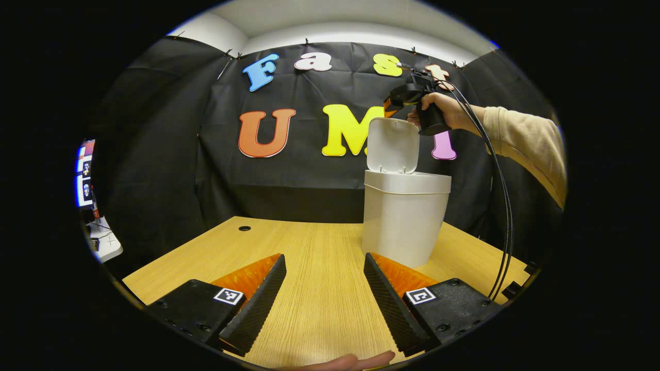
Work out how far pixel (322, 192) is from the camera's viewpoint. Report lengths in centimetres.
73.0
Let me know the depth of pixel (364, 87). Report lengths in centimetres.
72.4
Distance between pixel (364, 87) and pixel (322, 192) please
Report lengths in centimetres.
68.3
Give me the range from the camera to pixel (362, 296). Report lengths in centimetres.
27.0
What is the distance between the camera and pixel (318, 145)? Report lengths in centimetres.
74.1
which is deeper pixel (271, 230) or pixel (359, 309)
pixel (271, 230)
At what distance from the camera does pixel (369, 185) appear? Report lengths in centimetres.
41.3
